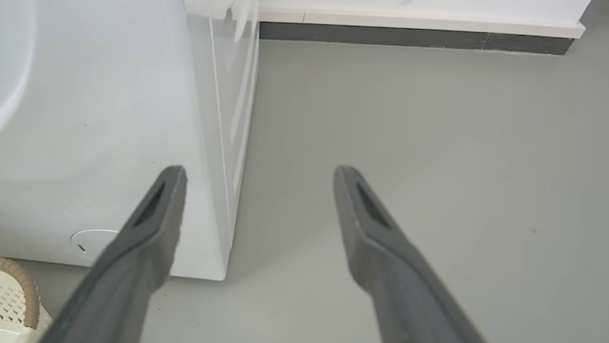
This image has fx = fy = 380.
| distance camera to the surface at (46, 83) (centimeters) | 21.5 |
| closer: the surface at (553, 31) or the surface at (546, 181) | surface at (546, 181) |
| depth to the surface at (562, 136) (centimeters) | 71.7 |
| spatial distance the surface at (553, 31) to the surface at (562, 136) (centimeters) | 26.0 |
